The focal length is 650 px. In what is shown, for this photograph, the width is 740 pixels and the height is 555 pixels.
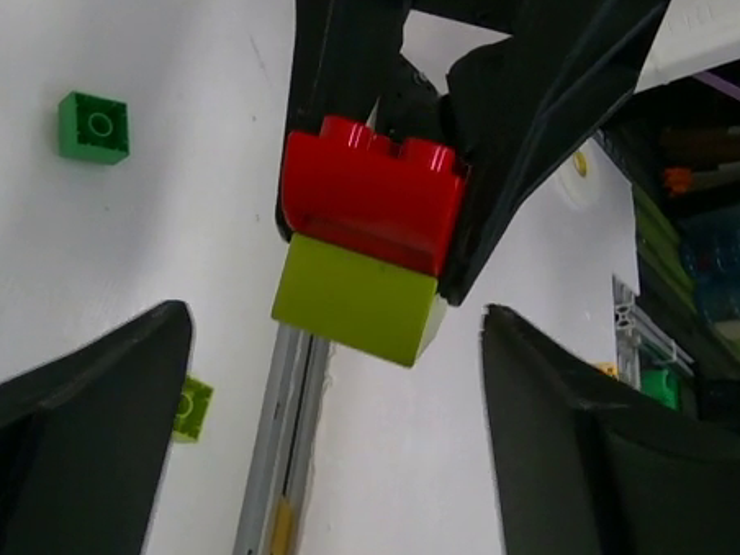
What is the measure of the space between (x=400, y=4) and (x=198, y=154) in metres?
0.281

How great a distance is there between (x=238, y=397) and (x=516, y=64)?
1.059ft

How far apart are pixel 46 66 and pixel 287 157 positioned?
295 mm

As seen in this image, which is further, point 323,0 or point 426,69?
point 426,69

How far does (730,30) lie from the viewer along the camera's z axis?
1.321 ft

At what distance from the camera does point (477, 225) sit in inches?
4.97

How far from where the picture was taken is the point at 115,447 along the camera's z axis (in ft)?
0.354

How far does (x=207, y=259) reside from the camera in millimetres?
403

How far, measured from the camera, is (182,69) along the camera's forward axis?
0.418 meters

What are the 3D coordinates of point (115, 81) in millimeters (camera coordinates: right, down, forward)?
(-154, -119, 378)

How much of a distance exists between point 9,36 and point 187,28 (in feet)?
0.412

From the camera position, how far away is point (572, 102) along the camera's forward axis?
151 millimetres

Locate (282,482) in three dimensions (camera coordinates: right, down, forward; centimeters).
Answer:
(-5.6, 12.9, 41.0)

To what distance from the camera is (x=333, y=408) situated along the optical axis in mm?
450

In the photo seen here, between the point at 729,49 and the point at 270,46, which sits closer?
the point at 729,49

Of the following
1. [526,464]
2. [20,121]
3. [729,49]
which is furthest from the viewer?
[729,49]

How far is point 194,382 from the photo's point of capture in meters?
0.354

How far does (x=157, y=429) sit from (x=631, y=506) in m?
0.095

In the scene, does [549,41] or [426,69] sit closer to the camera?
[549,41]

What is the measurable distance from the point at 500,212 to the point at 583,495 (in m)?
0.061

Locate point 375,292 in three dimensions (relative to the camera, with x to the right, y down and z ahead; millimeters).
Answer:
(1, 3, 126)

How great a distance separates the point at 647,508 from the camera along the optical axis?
0.206 feet

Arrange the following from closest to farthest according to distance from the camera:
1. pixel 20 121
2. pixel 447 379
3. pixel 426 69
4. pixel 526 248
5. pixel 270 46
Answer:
pixel 20 121 → pixel 270 46 → pixel 447 379 → pixel 426 69 → pixel 526 248
